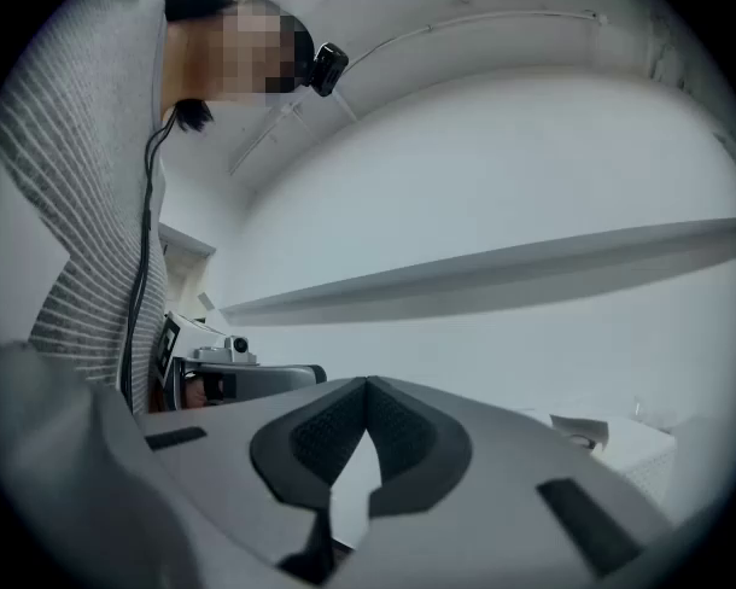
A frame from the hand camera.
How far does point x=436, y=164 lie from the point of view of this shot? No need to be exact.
72 cm.
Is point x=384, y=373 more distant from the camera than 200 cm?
No.
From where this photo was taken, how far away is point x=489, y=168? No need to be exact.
57 cm.
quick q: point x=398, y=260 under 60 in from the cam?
Yes.
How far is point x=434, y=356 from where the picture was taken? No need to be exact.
69 cm.
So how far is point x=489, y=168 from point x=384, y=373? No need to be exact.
98 cm.
